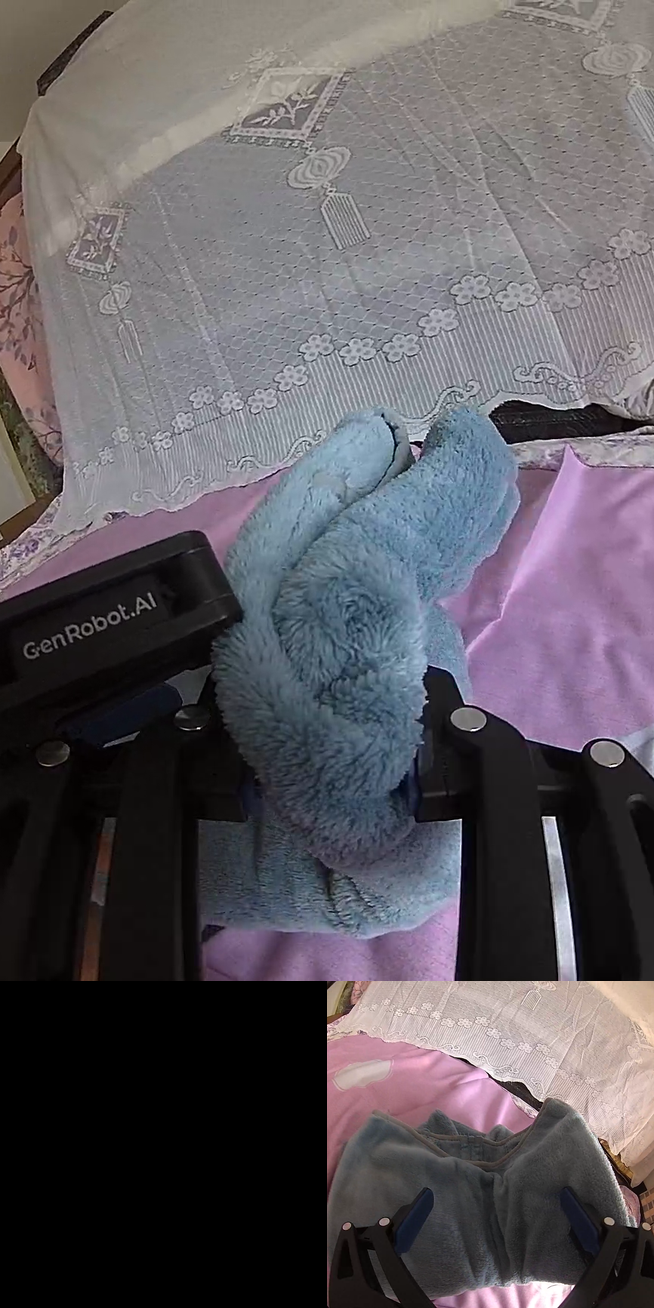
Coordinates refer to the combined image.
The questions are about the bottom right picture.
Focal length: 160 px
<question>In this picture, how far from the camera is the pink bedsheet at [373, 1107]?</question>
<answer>19.9 cm</answer>
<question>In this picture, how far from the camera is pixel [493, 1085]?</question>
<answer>45.7 cm</answer>
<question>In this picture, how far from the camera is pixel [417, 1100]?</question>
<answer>27.0 cm</answer>
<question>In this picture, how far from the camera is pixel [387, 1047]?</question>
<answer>34.2 cm</answer>
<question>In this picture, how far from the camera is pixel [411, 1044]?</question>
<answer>39.3 cm</answer>
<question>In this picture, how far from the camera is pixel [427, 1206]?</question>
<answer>9.6 cm</answer>
